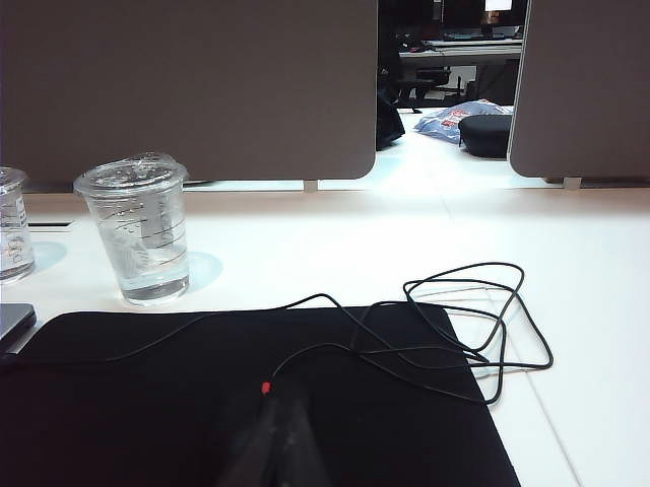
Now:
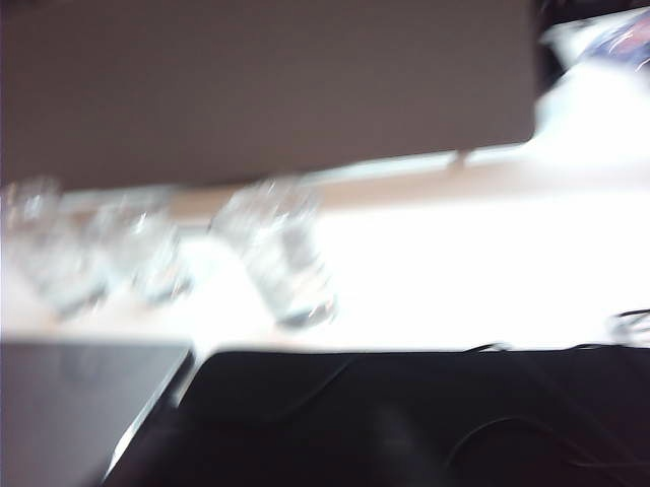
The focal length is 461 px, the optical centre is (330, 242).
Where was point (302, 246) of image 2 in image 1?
[163, 214]
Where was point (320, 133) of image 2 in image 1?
[189, 146]
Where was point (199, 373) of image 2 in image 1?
[43, 328]
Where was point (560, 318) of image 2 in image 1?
[371, 288]
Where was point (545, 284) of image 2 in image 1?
[364, 268]
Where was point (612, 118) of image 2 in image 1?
[427, 171]
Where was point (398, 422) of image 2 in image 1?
[237, 353]
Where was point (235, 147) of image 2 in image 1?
[100, 149]
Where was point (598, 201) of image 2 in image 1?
[409, 220]
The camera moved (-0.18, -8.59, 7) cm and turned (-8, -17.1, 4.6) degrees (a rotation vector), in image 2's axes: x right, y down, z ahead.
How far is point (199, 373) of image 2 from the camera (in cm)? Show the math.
Same point in image 1: (43, 328)
Lens distortion: small
With the camera's turn undone = (43, 328) rotated by (8, 17.1, -4.6) degrees = (215, 271)
Parallax in y = 271 - 373 = -102 px
Pixels from centre = 271 - 242 = 29 px
Depth = (focal length · move down - pixels from centre · move ahead) / parallax = (461 · (-8.59) - 29 · 7) / (-102) = (-3959.99 - 203) / (-102) = -4162.99 / (-102) = 40.8 cm
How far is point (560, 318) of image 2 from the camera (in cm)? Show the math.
Same point in image 1: (371, 288)
Lens distortion: small
With the camera's turn undone = (371, 288) rotated by (8, 17.1, -4.6) degrees = (519, 215)
Parallax in y = 215 - 318 = -103 px
Pixels from centre = 215 - 242 = -27 px
Depth = (focal length · move down - pixels from centre · move ahead) / parallax = (461 · (-8.59) - (-27) · 7) / (-103) = (-3959.99 - (-189)) / (-103) = -3770.99 / (-103) = 36.6 cm
